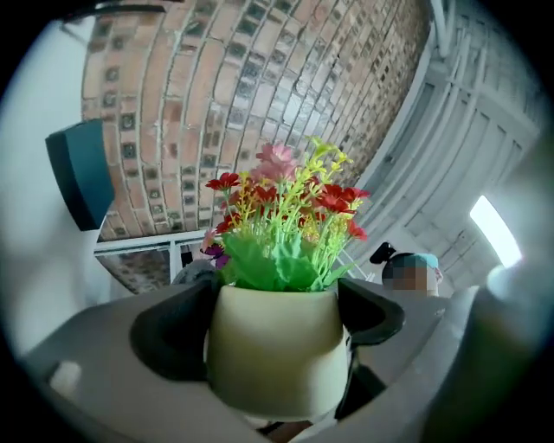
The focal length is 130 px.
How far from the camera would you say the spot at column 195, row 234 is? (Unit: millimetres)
488 millimeters
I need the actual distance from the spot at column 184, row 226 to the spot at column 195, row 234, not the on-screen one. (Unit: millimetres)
68 millimeters
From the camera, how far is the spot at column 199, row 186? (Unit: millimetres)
421 millimeters
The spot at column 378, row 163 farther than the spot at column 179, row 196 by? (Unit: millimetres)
678 millimeters
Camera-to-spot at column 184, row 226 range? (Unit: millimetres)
495 millimeters
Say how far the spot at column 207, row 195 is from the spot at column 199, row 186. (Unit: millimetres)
53 millimeters
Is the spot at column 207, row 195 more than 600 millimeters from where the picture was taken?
nope
